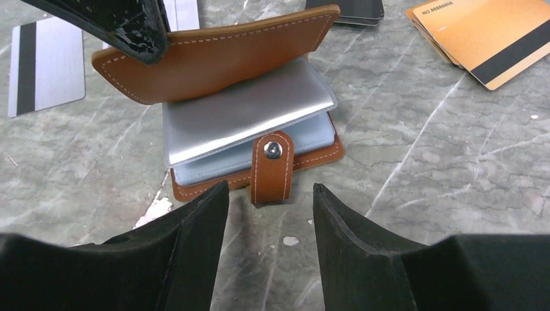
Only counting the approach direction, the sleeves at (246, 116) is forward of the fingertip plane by 2.8 centimetres.
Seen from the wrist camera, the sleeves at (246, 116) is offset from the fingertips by 1.2 centimetres left.
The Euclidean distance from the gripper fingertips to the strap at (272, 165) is 1.3 centimetres.
